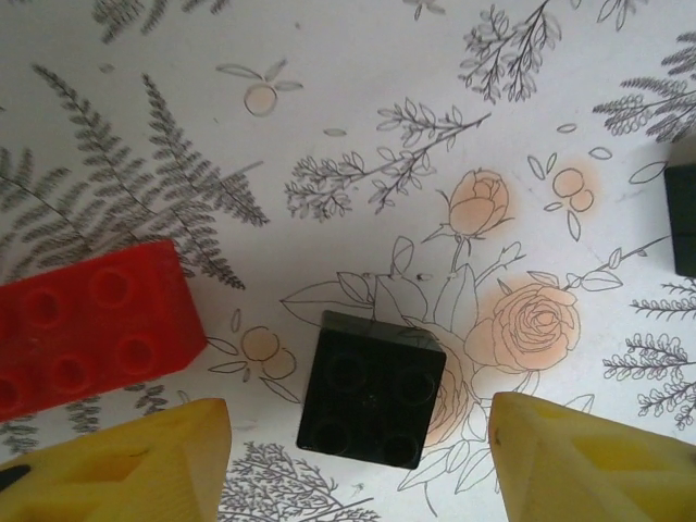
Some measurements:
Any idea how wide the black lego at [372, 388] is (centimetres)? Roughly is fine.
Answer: My estimate is 3 centimetres.
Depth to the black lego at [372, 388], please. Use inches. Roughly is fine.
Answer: That's 4 inches.
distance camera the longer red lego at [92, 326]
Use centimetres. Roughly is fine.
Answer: 10 centimetres or so.
